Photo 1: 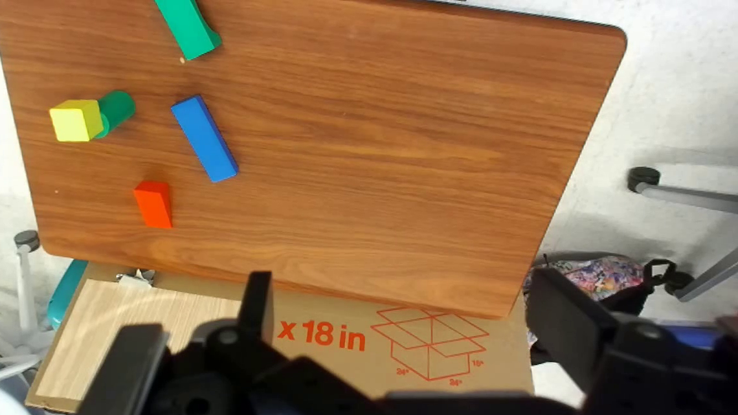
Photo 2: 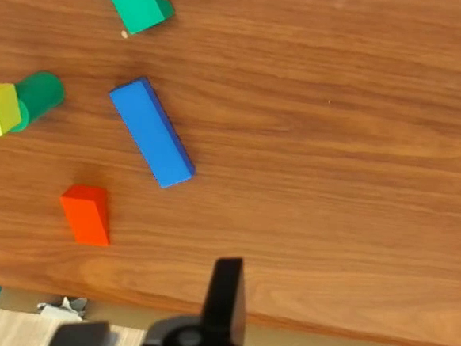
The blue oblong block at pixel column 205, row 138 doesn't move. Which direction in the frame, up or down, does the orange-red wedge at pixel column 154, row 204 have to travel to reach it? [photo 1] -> up
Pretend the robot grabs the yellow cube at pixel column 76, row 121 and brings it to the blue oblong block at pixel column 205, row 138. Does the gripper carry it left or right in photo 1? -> right
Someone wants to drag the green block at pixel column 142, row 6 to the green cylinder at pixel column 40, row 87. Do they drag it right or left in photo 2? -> left
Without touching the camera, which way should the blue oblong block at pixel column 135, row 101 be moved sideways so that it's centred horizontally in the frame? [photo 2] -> right
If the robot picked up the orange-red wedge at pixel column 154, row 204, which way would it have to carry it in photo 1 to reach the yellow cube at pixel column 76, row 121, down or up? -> up
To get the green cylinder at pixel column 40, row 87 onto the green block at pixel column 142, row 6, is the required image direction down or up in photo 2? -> up
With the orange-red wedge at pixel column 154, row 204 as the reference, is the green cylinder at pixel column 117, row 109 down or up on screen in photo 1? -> up
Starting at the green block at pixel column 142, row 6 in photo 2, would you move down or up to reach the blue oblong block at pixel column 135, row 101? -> down
